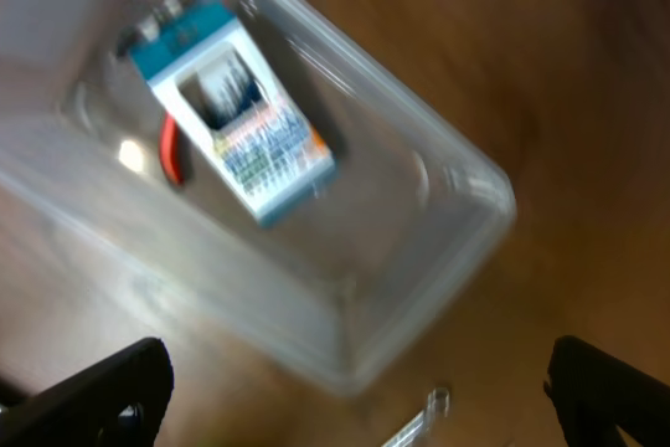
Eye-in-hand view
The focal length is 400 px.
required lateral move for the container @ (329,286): left
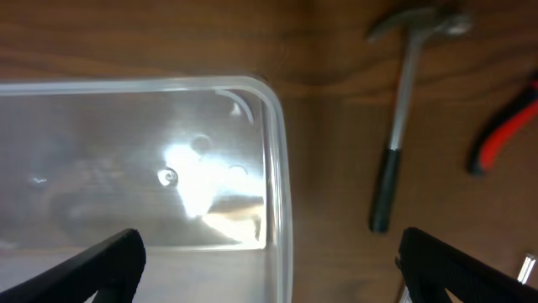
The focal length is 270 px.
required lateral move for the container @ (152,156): left
